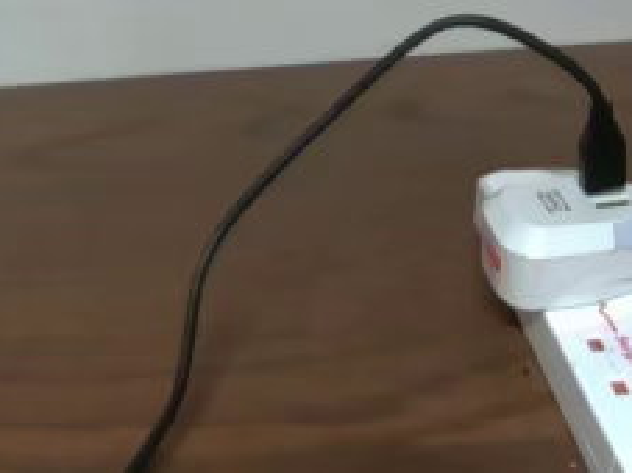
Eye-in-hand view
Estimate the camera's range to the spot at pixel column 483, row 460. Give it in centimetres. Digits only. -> 31.8
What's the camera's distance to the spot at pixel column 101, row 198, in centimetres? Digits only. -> 47.7
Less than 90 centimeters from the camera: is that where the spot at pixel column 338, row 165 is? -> Yes.
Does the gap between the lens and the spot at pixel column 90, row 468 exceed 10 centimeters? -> Yes.
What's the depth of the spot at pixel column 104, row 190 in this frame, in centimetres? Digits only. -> 48.5
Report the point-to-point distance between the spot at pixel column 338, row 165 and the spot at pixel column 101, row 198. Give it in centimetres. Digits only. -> 12.9
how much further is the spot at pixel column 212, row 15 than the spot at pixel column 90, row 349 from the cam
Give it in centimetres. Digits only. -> 21.8
